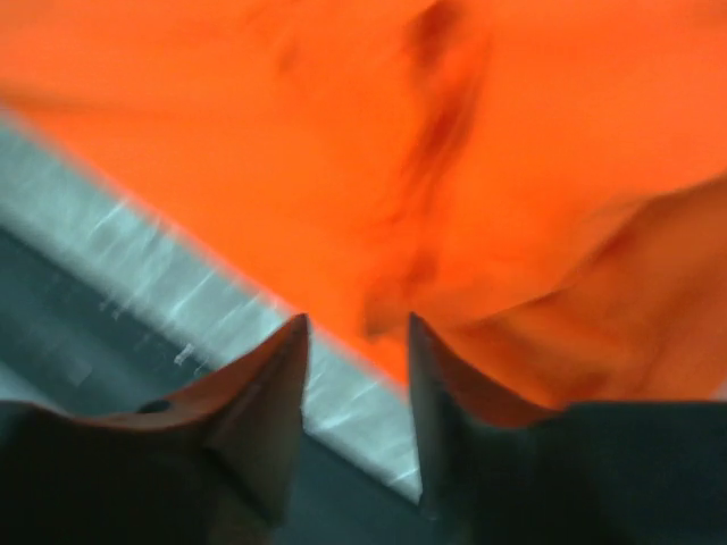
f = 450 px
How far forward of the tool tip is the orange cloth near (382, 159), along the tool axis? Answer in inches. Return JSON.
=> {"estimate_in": 3.1}
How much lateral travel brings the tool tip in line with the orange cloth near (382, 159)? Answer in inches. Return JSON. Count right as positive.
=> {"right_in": 0.3}
